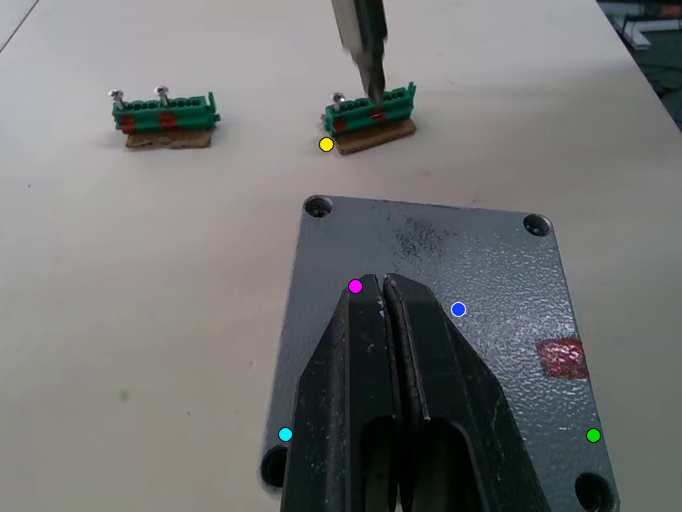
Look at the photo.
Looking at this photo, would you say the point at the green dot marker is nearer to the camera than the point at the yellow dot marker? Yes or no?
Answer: yes
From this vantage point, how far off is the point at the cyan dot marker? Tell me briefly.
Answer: 8 cm, roughly.
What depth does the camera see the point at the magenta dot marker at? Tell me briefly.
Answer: Somewhere near 10 cm.
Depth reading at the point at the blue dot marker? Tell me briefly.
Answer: Depth: 10 cm.
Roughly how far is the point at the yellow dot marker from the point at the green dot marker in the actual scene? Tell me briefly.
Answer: Straight line: 17 cm.
